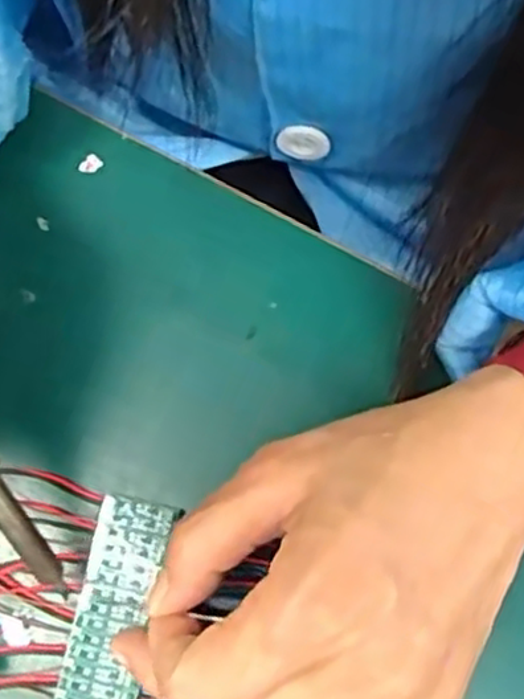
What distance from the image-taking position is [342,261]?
298mm

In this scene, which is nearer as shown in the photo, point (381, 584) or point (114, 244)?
point (381, 584)

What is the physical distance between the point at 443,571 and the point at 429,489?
0.84 inches

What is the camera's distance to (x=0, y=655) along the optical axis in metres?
0.266

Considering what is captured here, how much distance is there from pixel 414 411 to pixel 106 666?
128 millimetres

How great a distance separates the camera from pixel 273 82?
26.6 cm

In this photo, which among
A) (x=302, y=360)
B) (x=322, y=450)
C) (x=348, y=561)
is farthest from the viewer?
(x=302, y=360)

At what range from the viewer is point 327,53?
0.243 metres

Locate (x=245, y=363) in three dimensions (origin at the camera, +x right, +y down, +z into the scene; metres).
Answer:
(-0.006, 0.005, 0.295)

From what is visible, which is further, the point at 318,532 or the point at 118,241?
the point at 118,241

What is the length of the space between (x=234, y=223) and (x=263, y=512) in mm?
123

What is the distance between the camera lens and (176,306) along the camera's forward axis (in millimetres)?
305

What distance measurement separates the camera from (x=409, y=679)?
213mm

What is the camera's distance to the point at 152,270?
309 mm

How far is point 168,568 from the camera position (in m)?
0.243

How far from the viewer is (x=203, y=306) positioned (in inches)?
11.99

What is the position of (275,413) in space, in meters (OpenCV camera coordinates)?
(0.005, 0.022, 0.284)

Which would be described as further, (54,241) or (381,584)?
(54,241)

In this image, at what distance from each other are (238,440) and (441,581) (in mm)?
91

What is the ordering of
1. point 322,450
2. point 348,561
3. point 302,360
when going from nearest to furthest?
1. point 348,561
2. point 322,450
3. point 302,360

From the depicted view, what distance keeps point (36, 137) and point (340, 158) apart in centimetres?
11.5

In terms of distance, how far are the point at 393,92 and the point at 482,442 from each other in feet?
0.362

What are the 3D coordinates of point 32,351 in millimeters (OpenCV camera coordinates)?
(-82, 1, 297)
